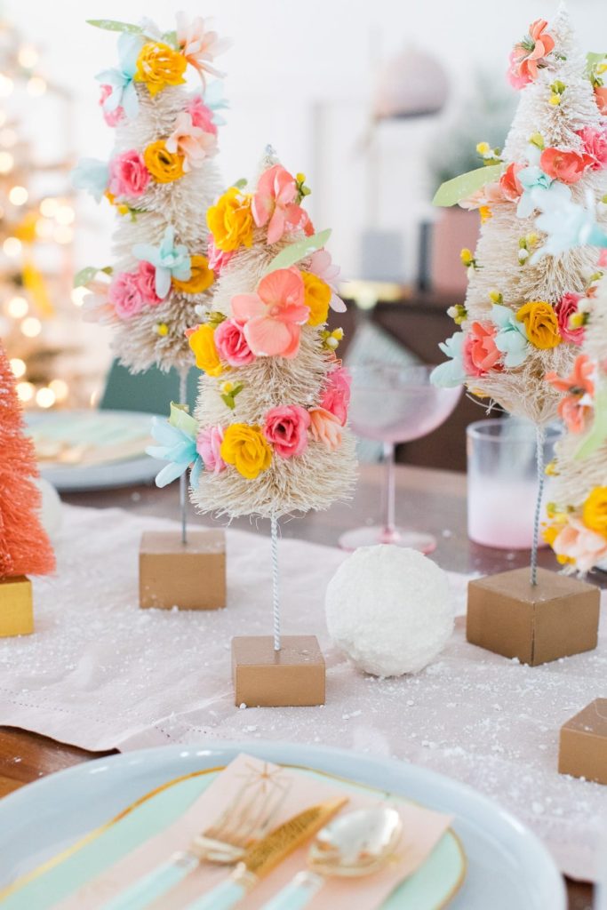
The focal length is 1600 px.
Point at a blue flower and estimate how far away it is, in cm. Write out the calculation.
Location: (123, 76)
Edges: (114, 110), (129, 33)
Size in pixels = sqrt((129 - 114)**2 + (110 - 33)**2) = 78 px
Actual size ~ 4.9 cm
Depth = focal length * actual size / size in pixels = 1600 * 4.9 / 78 = 100.5 cm
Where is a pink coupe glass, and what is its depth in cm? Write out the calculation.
Location: (392, 424)
Edges: (385, 542), (400, 368)
Size in pixels = sqrt((400 - 385)**2 + (542 - 368)**2) = 175 px
Actual size ~ 12.6 cm
Depth = focal length * actual size / size in pixels = 1600 * 12.6 / 175 = 115.2 cm
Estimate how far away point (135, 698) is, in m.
0.886
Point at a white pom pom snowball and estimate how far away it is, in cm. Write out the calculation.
Location: (389, 610)
Edges: (359, 547), (418, 670)
Size in pixels = sqrt((418 - 359)**2 + (670 - 547)**2) = 136 px
Actual size ~ 7.5 cm
Depth = focal length * actual size / size in pixels = 1600 * 7.5 / 136 = 88.2 cm
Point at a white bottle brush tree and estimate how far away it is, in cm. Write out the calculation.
Location: (156, 195)
Edges: (179, 13), (182, 523)
Size in pixels = sqrt((182 - 179)**2 + (523 - 13)**2) = 510 px
Actual size ~ 32.2 cm
Depth = focal length * actual size / size in pixels = 1600 * 32.2 / 510 = 101.0 cm
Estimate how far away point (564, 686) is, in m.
0.893
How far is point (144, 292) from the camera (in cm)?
101.1
